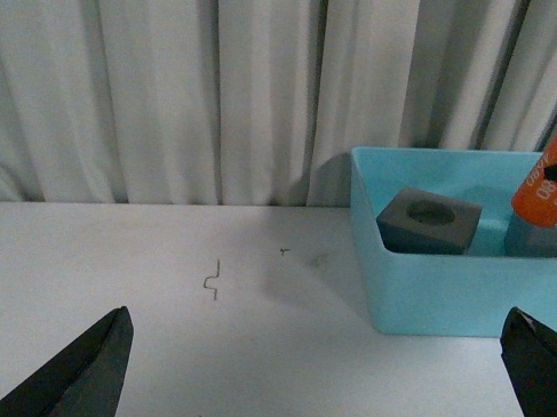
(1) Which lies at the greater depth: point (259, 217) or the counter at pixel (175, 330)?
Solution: point (259, 217)
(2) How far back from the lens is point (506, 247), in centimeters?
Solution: 57.1 cm
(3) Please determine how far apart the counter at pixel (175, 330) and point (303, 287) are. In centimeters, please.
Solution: 14.7 cm
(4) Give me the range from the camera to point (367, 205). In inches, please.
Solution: 18.6 in
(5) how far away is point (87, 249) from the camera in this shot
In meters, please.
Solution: 0.557 m
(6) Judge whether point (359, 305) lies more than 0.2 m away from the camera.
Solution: yes
